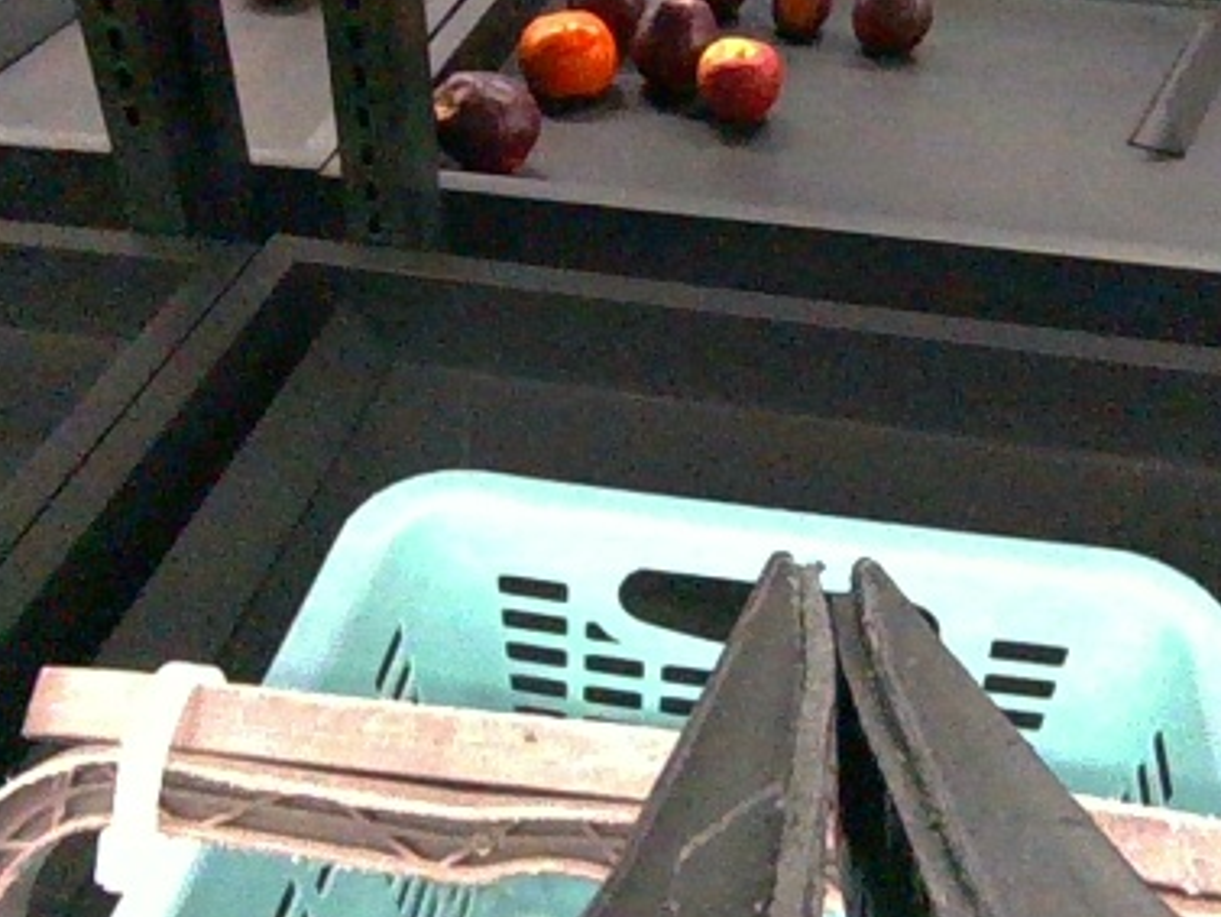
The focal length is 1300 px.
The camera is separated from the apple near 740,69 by 43.5 inches.
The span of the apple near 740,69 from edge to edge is 2.7 inches.
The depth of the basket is 17.1 inches.
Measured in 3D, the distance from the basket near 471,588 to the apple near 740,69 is 29.3 inches.
